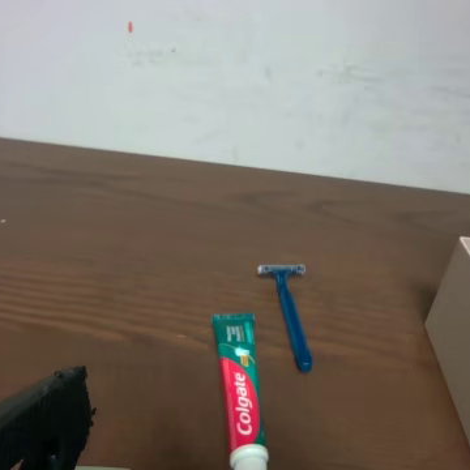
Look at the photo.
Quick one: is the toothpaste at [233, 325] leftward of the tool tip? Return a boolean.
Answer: true
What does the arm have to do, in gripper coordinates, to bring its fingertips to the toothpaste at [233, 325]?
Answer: 3.9 cm to the left, 13.3 cm down, 19.1 cm forward
